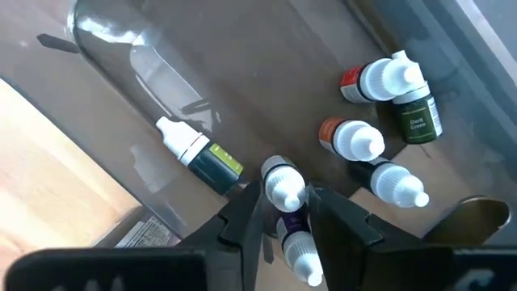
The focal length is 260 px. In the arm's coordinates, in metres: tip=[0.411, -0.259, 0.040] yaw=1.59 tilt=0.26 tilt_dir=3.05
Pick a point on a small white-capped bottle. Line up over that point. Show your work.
Small white-capped bottle: pixel (284, 182)
Where the gripper would land: (287, 190)
Error right in the picture ≈ -0.002 m
Error up in the picture ≈ 0.005 m
Picture right, in the arm's axes = (cos(yaw), sin(yaw)) = (cos(1.59), sin(1.59)) = (-0.019, 1.000)
Picture up, in the arm's axes = (-sin(yaw), cos(yaw)) = (-1.000, -0.019)
Move = error right · picture right + error up · picture up = -0.002 · (-0.019, 1.000) + 0.005 · (-1.000, -0.019) = (-0.005, -0.002) m
Goal = tip + move = (0.411, -0.259) + (-0.005, -0.002) = (0.406, -0.261) m
Length of the move = √((-0.005)² + (-0.002)²) = 0.005 m
Lined up before the move (within 0.02 m)? 0.005 < 0.02, so yes
